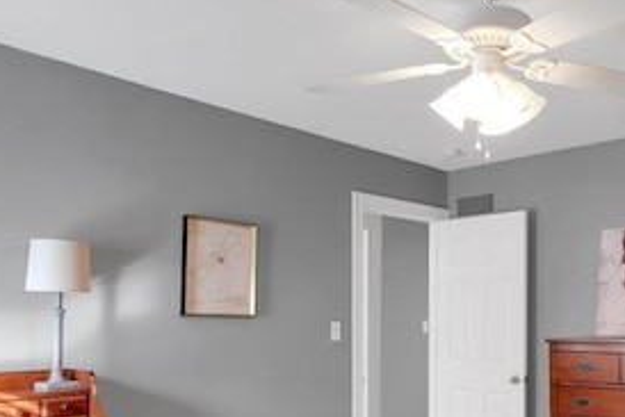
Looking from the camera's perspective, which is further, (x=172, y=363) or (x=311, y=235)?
(x=311, y=235)

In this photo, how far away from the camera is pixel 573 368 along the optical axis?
11.3ft

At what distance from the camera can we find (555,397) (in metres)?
3.52

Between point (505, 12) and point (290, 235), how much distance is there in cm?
224

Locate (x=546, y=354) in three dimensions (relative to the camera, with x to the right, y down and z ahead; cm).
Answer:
(151, 94, 410)

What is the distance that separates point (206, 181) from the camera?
12.1ft

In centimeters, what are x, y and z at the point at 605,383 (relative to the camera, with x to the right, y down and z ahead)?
(155, 93, 328)

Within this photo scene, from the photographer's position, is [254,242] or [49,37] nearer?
[49,37]

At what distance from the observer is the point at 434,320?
4742 mm

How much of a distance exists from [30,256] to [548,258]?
9.44ft

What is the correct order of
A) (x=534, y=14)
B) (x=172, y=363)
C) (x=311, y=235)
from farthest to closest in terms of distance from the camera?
1. (x=311, y=235)
2. (x=172, y=363)
3. (x=534, y=14)

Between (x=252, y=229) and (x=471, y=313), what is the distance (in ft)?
5.42

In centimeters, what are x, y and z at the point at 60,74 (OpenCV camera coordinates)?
(-103, -55, 330)

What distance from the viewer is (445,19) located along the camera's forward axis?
2.49 metres

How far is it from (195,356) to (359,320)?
1115mm

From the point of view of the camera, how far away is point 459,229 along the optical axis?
4.65 m

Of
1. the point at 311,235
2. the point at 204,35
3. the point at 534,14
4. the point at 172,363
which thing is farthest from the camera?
the point at 311,235

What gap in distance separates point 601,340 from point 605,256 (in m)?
0.65

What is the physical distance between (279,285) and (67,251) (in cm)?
128

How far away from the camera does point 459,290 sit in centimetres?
459

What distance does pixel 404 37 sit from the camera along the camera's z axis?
8.77 feet

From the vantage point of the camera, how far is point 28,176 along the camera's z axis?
3.16 meters
